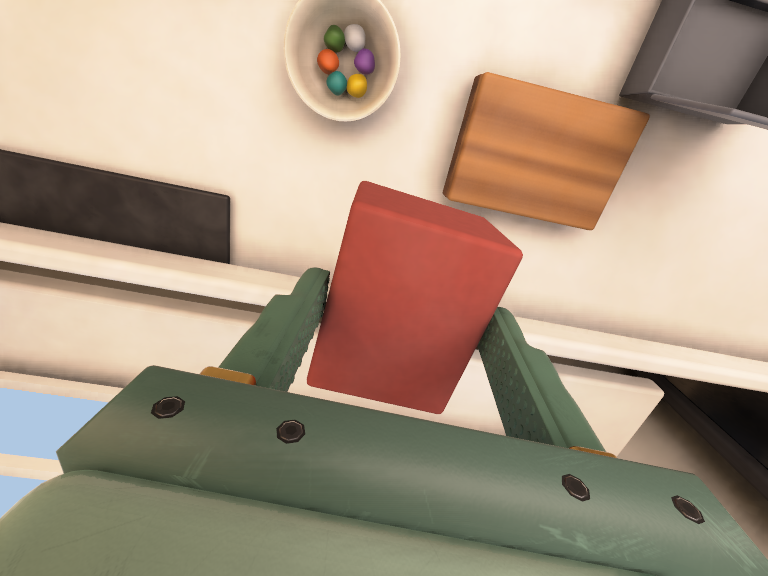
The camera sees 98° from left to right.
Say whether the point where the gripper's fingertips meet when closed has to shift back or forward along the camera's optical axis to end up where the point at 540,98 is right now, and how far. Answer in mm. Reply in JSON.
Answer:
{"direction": "forward", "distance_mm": 214}

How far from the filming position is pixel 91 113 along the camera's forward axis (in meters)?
0.407

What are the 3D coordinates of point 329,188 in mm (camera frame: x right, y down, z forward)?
(-74, -135, 450)

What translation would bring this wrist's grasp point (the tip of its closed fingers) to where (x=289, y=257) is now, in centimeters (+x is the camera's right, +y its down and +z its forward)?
(-15.0, -5.4, 34.1)

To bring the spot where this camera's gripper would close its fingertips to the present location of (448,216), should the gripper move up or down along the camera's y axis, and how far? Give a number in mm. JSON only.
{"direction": "up", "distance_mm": 40}

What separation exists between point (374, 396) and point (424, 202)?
9.5 centimetres

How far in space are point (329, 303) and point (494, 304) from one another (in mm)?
68

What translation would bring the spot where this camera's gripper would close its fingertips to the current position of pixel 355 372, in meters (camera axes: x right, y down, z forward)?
(-0.023, 0.030, -0.001)

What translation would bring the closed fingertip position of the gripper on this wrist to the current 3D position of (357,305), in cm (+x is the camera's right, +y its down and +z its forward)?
(-2.1, -0.1, -1.7)

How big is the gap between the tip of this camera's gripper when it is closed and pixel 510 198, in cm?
32.3

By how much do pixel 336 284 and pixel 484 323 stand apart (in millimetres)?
64

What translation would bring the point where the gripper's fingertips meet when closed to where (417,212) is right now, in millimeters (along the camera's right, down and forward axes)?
(3, -39, -20)

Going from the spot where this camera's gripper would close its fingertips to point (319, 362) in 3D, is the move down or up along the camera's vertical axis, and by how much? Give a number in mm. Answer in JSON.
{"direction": "down", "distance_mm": 25}

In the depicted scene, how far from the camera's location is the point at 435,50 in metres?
0.383

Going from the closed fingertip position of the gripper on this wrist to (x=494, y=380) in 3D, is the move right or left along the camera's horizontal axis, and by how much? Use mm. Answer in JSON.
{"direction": "right", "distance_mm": 32}

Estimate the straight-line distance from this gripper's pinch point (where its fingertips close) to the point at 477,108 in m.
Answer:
0.316

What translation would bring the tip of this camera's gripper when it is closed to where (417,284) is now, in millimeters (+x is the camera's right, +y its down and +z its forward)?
(3, -10, -20)

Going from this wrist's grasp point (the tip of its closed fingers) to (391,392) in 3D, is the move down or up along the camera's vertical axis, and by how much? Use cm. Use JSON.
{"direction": "down", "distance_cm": 4.1}

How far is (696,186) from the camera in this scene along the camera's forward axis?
17.86 inches

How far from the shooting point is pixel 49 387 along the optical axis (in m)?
0.550
